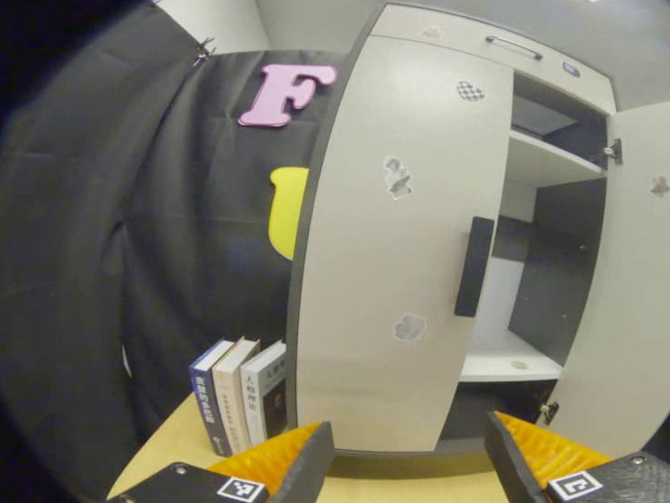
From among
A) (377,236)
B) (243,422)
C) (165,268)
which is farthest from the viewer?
(165,268)

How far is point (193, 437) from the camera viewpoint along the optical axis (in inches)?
22.76

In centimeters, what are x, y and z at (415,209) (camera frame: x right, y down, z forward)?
(11.6, -7.1, 41.4)

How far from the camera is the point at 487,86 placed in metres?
0.386

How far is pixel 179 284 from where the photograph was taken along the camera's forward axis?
964 mm

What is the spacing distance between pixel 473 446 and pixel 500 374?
9.38 inches

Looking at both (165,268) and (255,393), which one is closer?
(255,393)

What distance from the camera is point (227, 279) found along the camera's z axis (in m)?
0.985

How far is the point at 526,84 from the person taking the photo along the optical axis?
408 mm

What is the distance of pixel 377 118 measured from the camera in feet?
1.346

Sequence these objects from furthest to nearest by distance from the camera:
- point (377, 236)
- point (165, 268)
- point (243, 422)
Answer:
1. point (165, 268)
2. point (243, 422)
3. point (377, 236)

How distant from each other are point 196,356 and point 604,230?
1.330 metres

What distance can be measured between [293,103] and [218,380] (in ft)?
3.378

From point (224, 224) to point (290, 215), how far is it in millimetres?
241

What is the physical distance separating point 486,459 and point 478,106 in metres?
0.967

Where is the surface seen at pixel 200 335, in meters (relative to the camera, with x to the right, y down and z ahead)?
(-0.527, 0.334, 0.988)

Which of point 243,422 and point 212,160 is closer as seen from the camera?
point 243,422

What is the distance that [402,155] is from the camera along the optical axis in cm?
41.1

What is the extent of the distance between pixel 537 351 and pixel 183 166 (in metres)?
1.299

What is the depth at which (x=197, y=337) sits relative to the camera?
98.5cm

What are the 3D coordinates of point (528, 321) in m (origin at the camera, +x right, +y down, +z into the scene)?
(0.503, 0.206, 0.623)

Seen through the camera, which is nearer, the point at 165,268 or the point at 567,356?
the point at 567,356

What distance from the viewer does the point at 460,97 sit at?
394 mm
